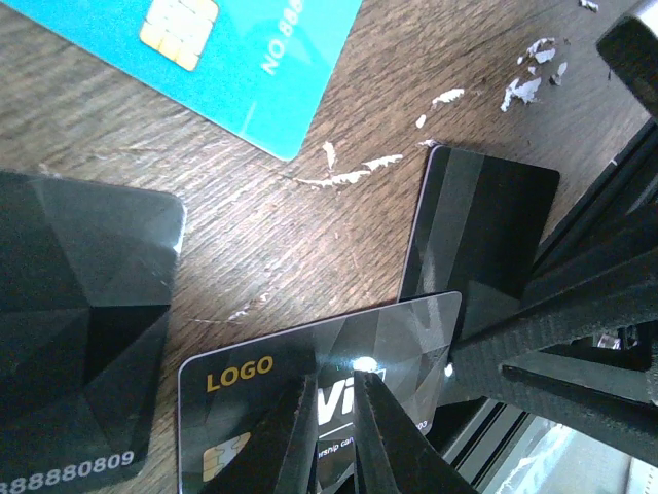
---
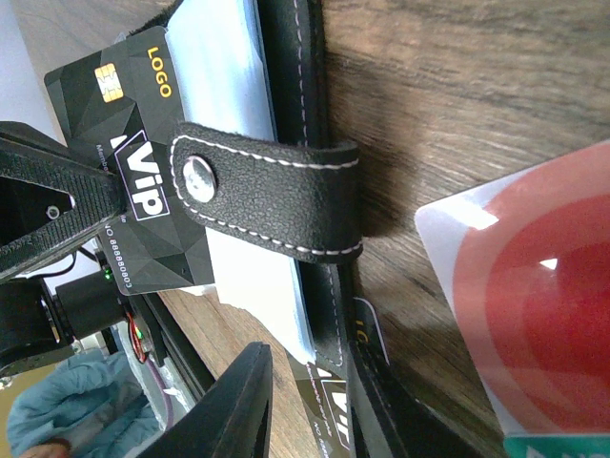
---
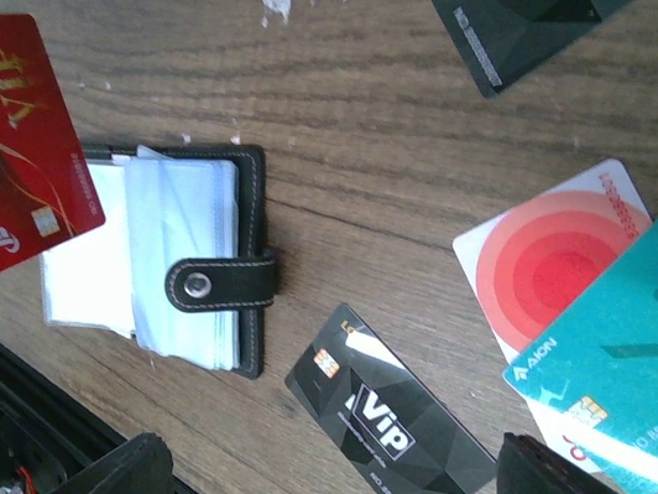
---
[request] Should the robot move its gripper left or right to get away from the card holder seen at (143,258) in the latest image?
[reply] Right.
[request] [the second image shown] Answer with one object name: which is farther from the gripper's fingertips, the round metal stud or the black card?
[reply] The black card.
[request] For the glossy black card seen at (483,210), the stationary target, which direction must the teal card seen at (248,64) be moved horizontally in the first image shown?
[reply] Right.
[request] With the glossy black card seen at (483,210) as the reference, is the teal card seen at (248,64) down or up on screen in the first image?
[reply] Up.
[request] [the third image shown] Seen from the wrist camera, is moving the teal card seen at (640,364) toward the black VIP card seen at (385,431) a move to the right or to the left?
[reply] Left.
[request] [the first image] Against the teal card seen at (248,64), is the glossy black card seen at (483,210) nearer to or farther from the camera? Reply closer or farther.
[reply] Farther.
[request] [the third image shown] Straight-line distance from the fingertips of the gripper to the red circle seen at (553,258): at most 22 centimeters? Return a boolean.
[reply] True
